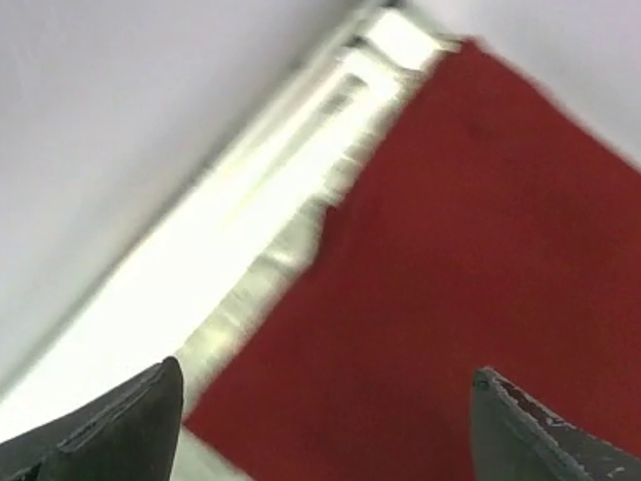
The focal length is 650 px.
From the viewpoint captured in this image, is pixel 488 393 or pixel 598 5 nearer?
pixel 488 393

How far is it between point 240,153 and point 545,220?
138mm

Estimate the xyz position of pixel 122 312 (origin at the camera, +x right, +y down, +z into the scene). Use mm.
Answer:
(-85, 31, 283)

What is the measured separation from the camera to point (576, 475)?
8.2 cm

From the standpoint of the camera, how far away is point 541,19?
267mm

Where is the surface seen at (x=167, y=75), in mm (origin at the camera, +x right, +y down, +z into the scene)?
(-50, -54, 223)

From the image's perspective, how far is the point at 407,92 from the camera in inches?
12.07

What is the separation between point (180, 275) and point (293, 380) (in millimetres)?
69

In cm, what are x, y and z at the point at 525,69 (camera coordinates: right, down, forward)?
(9.2, -7.7, 29.6)

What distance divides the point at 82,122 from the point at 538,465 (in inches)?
6.51

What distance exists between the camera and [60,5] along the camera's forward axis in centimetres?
16.5

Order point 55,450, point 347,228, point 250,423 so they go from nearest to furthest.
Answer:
point 55,450 → point 250,423 → point 347,228

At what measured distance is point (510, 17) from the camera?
279 millimetres

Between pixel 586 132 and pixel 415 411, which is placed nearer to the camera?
pixel 415 411

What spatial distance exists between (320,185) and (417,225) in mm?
49

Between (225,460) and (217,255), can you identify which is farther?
(217,255)

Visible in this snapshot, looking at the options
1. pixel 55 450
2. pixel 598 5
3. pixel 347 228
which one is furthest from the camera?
pixel 347 228

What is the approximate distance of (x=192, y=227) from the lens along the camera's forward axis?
0.294 metres

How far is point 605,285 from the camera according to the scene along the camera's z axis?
0.266 meters

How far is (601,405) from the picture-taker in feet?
0.836

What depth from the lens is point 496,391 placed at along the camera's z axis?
12.3 cm

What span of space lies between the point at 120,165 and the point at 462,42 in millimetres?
167

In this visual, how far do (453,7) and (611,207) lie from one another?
0.373 ft
